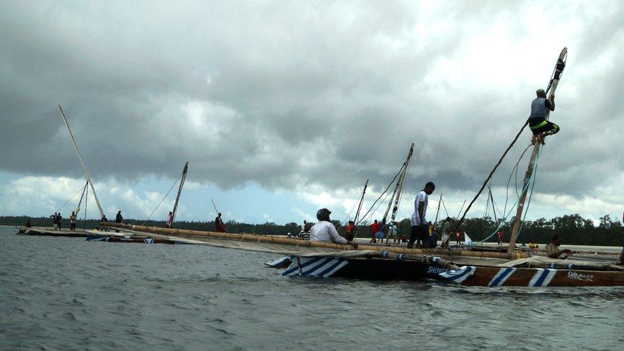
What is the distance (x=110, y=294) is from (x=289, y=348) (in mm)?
6231

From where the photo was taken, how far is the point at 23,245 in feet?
111

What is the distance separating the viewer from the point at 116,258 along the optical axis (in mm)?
24062

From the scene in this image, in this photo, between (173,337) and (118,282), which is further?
(118,282)

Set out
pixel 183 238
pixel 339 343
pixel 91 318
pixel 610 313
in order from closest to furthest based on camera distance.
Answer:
pixel 339 343 → pixel 91 318 → pixel 610 313 → pixel 183 238

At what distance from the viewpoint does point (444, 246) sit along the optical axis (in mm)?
21594

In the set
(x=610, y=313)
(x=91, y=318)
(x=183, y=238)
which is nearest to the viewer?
(x=91, y=318)

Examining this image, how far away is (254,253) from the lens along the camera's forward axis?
36.8 meters

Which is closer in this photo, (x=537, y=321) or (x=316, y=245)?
(x=537, y=321)

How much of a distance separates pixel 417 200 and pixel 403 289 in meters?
3.51

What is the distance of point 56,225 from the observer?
50219mm

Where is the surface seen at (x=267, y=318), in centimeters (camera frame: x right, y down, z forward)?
(-77, 246, 894)

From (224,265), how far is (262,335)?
15414mm

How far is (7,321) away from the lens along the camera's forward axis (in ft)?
26.5

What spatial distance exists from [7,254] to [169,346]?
893 inches

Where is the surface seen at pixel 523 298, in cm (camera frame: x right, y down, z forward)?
(494, 288, 1206)

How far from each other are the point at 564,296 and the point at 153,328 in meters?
10.1

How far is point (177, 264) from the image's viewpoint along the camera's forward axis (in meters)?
22.0

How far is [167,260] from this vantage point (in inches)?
965

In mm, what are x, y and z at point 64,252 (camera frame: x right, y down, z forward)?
(-13292, 4127, 27828)

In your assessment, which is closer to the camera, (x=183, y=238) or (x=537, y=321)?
(x=537, y=321)

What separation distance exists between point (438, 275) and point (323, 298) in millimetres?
4328

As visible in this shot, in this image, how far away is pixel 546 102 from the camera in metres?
14.2
